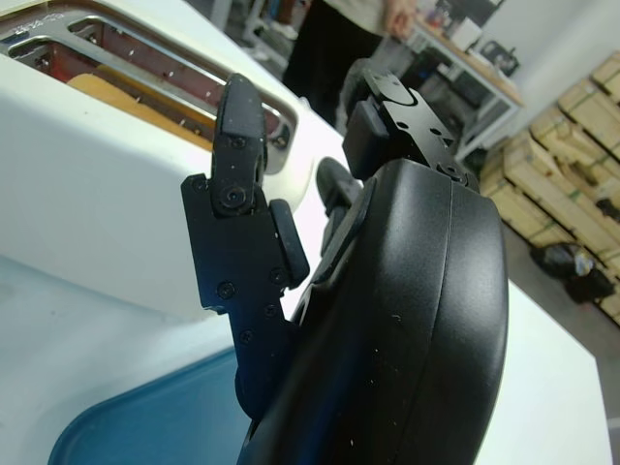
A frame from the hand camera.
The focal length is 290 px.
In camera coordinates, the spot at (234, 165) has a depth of 8.0 centimeters.
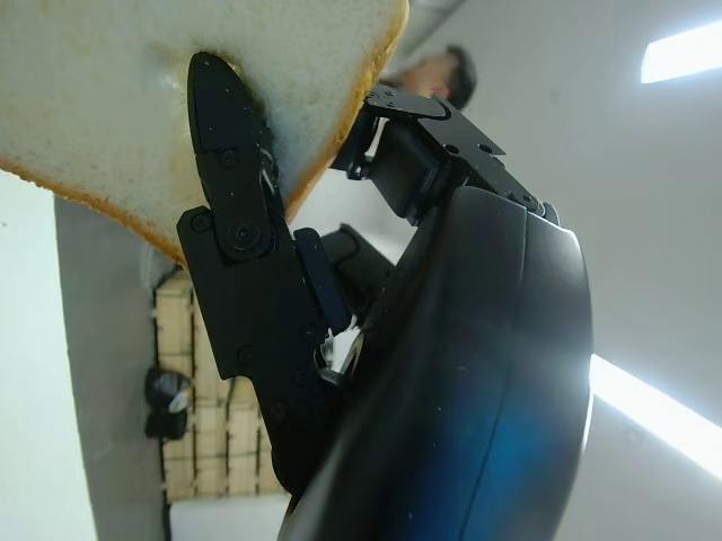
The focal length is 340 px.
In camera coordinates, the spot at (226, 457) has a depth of 319.6 centimeters.
